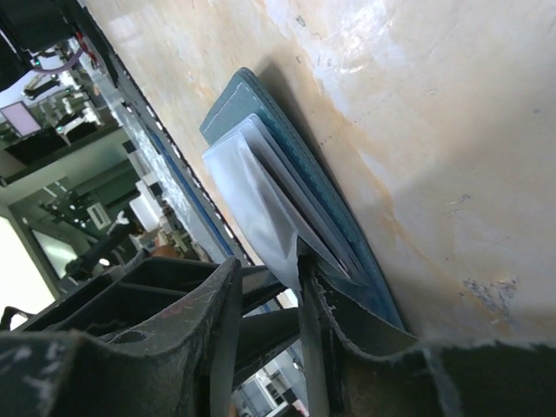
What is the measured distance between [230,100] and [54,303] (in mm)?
122

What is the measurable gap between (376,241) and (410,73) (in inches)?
2.11

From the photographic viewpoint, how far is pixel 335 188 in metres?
0.11

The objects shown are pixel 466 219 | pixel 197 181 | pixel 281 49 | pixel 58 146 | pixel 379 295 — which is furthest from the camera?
pixel 58 146

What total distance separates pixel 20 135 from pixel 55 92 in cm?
111.2

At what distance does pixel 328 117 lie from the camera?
3.54 inches

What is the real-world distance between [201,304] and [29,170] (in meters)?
5.53

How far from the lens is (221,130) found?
0.14m

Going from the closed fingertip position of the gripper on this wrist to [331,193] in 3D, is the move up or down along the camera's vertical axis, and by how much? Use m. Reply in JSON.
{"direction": "up", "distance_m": 0.026}

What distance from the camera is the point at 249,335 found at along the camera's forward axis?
0.17m

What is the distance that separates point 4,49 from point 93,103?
3.42 m

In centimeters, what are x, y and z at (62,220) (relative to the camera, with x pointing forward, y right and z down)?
(489.8, -281.5, 15.4)

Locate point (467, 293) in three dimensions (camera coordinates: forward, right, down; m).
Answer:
(0.080, 0.041, 0.018)

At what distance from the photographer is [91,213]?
497.2 cm

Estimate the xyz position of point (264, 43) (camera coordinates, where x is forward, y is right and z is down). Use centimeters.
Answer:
(9.7, -0.3, -4.2)

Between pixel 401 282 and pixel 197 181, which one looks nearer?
pixel 401 282

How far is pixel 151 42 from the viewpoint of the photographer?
8.13 inches

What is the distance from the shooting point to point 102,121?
3484 mm

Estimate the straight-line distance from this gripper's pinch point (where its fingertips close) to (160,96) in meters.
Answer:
0.18

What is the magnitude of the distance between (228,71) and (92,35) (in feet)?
1.13

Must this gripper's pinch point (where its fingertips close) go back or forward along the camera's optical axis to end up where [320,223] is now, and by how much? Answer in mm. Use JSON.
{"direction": "back", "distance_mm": 40}

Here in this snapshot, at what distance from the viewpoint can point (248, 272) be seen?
0.16 metres

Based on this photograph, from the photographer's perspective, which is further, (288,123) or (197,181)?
(197,181)

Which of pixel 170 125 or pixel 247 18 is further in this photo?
pixel 170 125

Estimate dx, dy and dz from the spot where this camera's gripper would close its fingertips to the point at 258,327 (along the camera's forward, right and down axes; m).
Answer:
(0.022, -0.006, 0.033)

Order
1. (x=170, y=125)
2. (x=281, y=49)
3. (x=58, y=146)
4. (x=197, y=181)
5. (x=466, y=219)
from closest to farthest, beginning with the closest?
(x=466, y=219), (x=281, y=49), (x=170, y=125), (x=197, y=181), (x=58, y=146)

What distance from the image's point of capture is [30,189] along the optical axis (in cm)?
474.7
